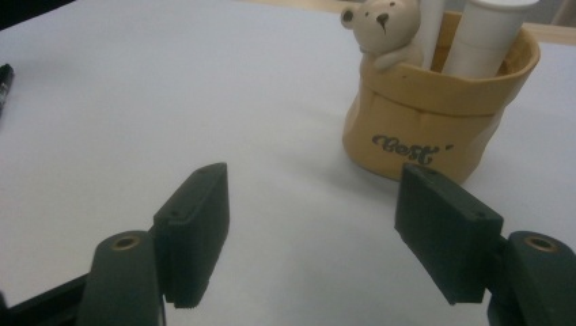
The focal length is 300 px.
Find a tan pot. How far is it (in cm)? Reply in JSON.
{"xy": [423, 118], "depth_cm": 14.2}
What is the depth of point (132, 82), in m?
0.299
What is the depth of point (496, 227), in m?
0.066
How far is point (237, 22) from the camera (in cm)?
37.7
